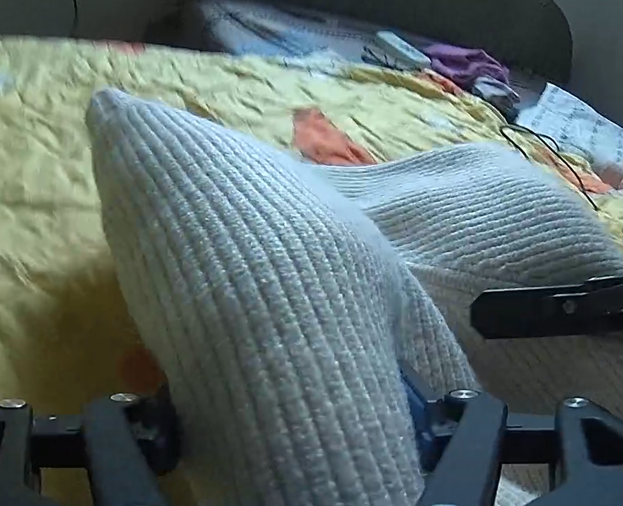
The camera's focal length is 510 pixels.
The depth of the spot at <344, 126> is 583 millimeters.
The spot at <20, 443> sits 74 millimeters from the camera.
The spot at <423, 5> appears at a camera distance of 1636 millimeters.
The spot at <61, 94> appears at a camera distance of 446 millimeters.
